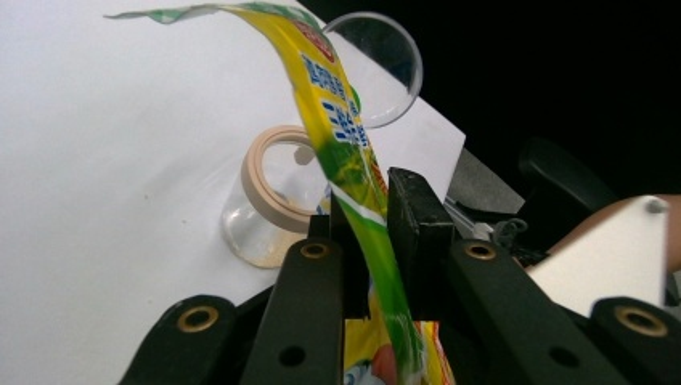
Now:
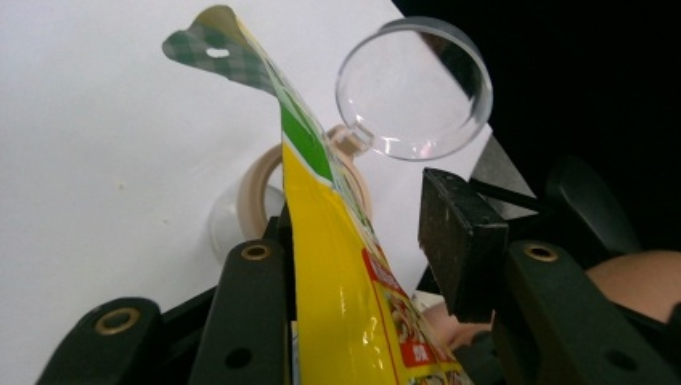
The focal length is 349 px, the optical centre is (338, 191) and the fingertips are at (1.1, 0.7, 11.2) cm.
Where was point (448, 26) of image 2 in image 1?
[381, 14]
